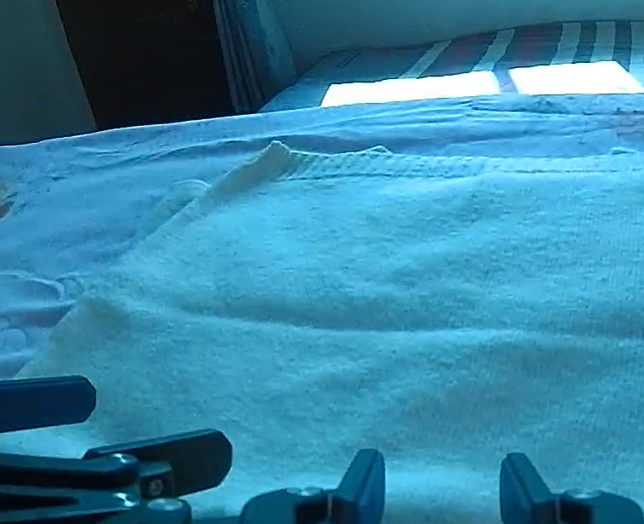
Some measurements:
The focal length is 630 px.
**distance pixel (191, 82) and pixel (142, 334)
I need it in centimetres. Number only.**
227.9

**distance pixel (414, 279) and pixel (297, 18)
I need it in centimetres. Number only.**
205.4

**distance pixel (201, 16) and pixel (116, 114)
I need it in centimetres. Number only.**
71.1

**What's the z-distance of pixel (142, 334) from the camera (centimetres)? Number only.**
31.9

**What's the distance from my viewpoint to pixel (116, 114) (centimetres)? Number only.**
272.4

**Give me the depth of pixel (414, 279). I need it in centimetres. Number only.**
28.7

